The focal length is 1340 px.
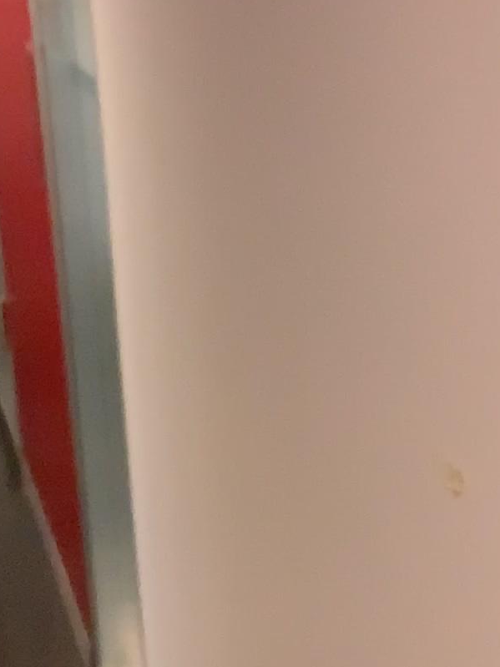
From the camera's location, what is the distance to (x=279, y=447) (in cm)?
103

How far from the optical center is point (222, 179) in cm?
108

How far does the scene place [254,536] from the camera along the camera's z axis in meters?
1.14

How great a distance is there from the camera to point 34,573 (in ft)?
9.40

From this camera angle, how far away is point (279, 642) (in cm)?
110

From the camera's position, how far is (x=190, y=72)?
1.15 m

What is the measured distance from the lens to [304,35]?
84 centimetres

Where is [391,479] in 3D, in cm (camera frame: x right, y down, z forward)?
(8, 9, 79)

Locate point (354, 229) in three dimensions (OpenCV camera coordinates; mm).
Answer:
(62, -62, 802)

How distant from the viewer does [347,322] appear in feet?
2.74

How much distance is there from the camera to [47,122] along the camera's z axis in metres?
2.16

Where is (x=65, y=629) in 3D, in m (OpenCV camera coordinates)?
(-0.36, 0.58, 2.64)
